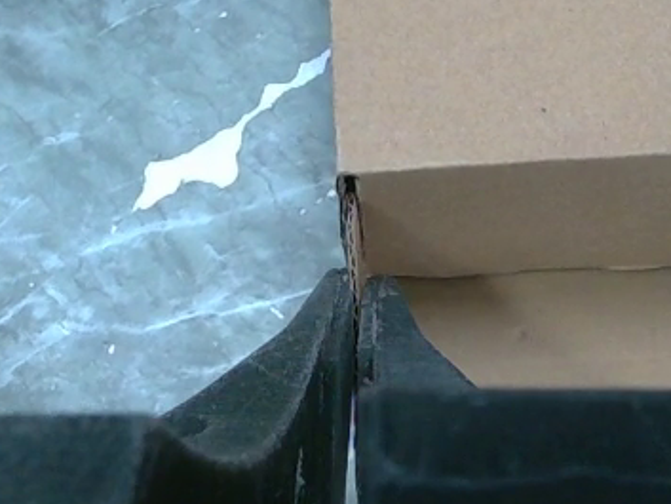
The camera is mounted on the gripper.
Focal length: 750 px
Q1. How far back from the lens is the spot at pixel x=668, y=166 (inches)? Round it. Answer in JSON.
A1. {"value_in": 5}

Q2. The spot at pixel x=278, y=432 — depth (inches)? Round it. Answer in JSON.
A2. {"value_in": 3}

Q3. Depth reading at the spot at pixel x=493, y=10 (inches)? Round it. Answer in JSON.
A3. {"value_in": 5}

